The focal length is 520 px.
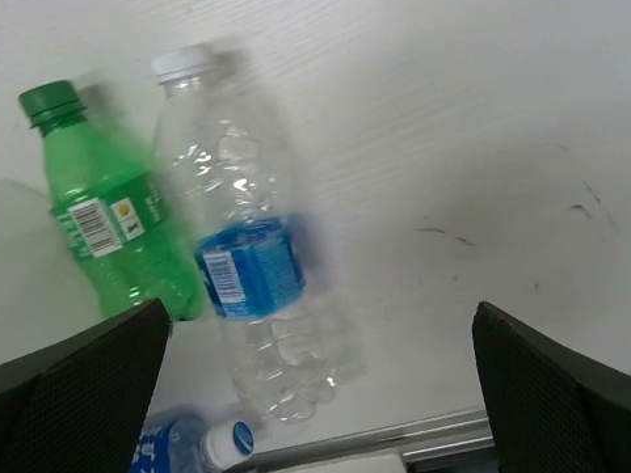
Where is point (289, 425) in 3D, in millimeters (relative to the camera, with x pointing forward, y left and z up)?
(399, 20, -148)

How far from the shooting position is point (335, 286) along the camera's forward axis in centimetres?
34.4

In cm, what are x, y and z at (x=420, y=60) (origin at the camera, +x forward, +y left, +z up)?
(28.1, -5.8, 9.6)

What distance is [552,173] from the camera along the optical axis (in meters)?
0.291

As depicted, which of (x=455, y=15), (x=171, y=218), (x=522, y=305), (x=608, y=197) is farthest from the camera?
(x=171, y=218)

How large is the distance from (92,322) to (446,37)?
26.7cm

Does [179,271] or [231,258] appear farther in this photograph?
[179,271]

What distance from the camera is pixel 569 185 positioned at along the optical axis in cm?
29.1

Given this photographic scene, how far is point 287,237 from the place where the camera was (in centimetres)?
30.0

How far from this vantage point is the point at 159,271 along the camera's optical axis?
314 millimetres

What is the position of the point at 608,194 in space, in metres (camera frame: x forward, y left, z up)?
(0.289, -0.170, 0.024)

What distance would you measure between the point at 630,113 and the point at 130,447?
0.940 ft

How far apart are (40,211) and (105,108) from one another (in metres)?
0.076

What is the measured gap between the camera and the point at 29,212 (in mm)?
321

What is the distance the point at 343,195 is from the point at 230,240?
7.5 centimetres

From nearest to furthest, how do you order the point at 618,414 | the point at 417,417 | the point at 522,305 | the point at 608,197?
the point at 618,414 < the point at 608,197 < the point at 522,305 < the point at 417,417

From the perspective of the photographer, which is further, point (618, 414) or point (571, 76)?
point (571, 76)

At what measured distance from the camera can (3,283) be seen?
0.277 metres

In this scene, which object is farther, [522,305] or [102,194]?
[522,305]

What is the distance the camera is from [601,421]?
0.237ft

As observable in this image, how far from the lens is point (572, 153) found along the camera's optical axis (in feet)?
0.935

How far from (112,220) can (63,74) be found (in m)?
0.104

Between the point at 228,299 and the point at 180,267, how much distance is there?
0.172ft
